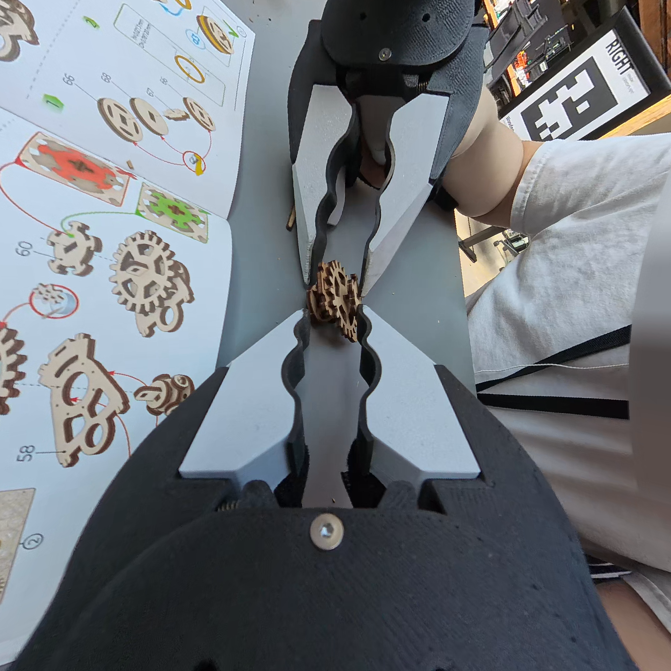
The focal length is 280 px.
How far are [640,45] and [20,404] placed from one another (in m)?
1.076

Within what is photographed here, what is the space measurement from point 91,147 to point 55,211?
40mm

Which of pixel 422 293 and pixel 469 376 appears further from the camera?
pixel 469 376

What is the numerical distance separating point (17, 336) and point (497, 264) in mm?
4003

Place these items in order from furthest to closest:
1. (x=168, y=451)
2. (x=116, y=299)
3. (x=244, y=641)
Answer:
(x=116, y=299)
(x=168, y=451)
(x=244, y=641)

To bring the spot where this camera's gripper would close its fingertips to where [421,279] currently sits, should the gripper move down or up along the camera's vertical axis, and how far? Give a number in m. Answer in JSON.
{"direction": "up", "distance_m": 0.042}

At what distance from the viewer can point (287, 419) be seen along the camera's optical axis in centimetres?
7.6

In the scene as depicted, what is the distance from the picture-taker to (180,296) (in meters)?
0.104

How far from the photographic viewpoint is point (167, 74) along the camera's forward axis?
0.447 ft

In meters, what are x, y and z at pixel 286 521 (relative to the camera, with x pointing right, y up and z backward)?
(-0.009, -0.034, -0.051)

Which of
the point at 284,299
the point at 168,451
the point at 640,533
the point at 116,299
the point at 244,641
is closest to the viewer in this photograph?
the point at 244,641

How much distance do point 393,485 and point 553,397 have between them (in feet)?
0.957

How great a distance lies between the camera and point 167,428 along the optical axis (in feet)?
0.242

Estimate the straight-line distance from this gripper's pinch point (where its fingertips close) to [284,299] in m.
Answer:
0.029

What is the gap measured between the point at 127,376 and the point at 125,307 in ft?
0.075

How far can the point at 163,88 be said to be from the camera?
13.2 centimetres

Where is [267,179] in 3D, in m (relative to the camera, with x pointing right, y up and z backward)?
(-0.041, 0.093, -0.168)

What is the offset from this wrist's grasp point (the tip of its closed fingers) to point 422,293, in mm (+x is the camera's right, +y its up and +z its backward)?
(86, 27, -124)

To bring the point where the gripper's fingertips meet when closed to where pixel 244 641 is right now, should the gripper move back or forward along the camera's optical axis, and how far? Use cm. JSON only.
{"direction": "back", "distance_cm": 11.4}

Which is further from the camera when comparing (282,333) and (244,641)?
(282,333)

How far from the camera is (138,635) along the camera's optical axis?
0.040 metres

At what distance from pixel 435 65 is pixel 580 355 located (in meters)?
0.266

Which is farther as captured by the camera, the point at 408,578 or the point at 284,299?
the point at 284,299

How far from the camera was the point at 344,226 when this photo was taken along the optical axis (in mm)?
213

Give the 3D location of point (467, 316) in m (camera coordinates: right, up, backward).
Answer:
(0.161, 0.023, -0.345)

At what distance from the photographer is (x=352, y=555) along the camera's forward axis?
47 mm

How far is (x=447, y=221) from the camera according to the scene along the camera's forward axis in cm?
38.2
